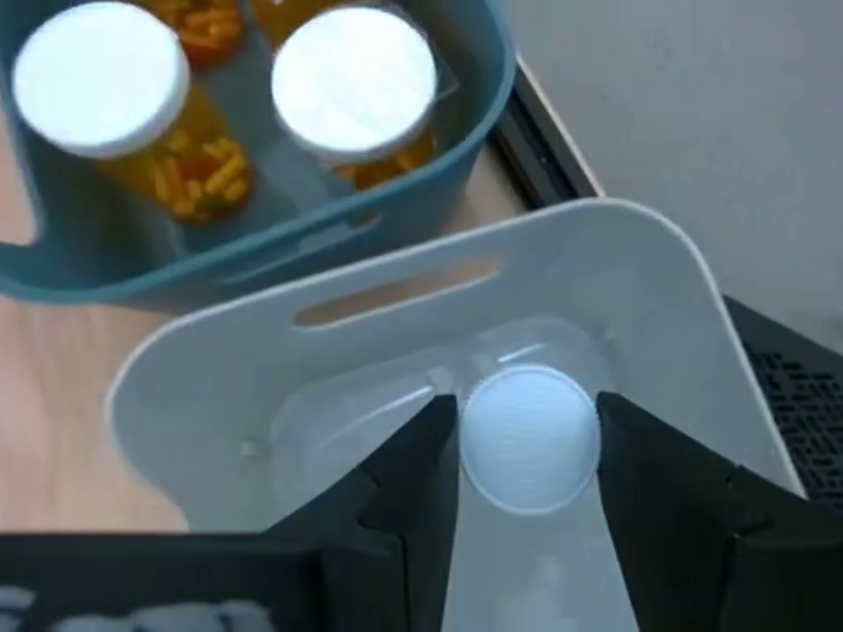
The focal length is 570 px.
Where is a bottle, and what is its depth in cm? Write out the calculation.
Location: (108, 99)
Opposite edges: (105, 172), (180, 47)
Size in the image = sqrt((180 - 105)^2 + (172 - 47)^2) = 146 px
Actual size ≈ 4.2 cm
Depth = focal length * actual size / size in the image = 570 * 4.2 / 146 = 16.4 cm
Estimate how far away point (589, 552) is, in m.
0.19
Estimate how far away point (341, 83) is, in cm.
15.4
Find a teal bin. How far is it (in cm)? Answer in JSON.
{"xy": [111, 253], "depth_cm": 18.6}
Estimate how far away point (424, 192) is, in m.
0.14
